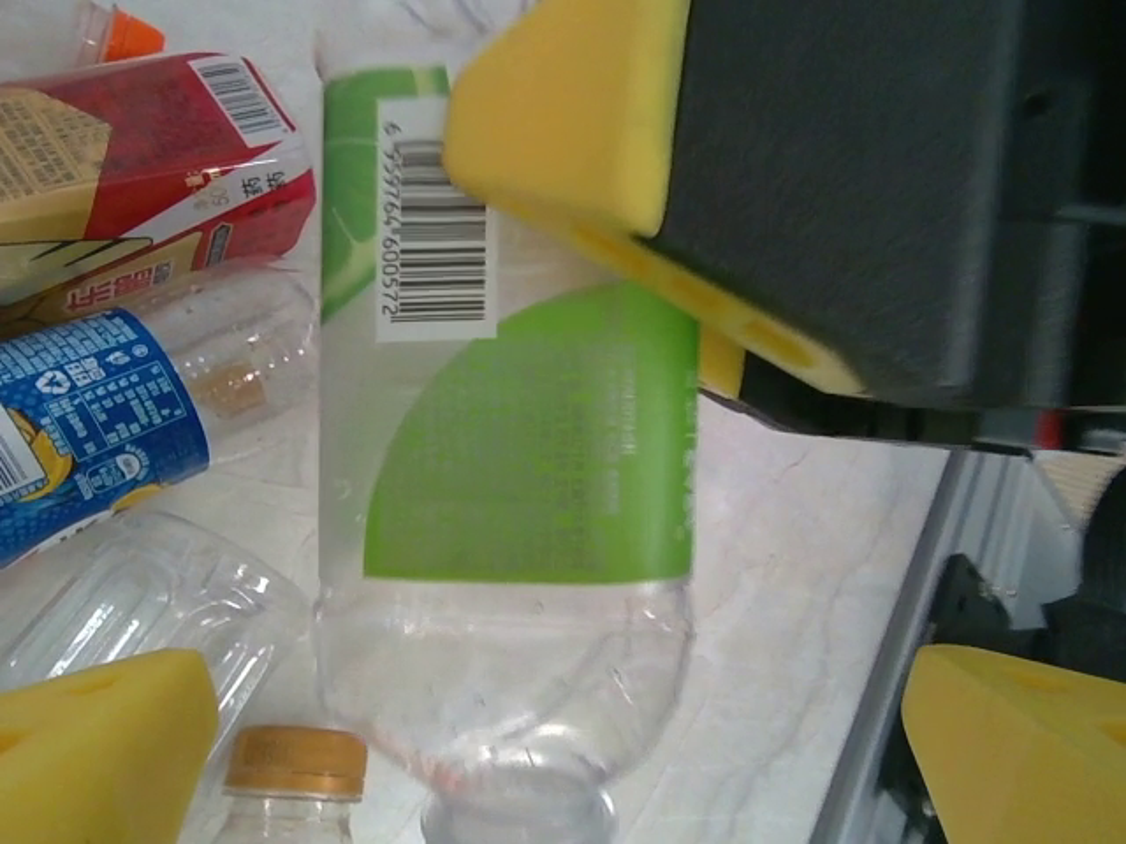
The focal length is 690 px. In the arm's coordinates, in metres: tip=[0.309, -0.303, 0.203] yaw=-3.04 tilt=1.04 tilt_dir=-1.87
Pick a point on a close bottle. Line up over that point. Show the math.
Close bottle: at (124, 400)
Going straight down, the gripper lands at: (558, 685)
Gap right in the image ≈ -0.062 m
Gap up in the image ≈ 0.081 m
Image right, in the arm's axes = (cos(yaw), sin(yaw)) = (cos(-3.04), sin(-3.04)) = (-0.995, -0.101)
Image up, in the arm's axes = (-sin(yaw), cos(yaw)) = (0.101, -0.995)
Move = gap right × image right + gap up × image up = -0.062 × (-0.995, -0.101) + 0.081 × (0.101, -0.995) = (0.070, -0.074) m
Target = tip + move = (0.309, -0.303) + (0.070, -0.074) = (0.379, -0.377) m
Length of the move = √(0.070² + (-0.074)²) = 0.102 m
Lined up before moving (within 0.02 m)? 0.102 ≥ 0.02, so no
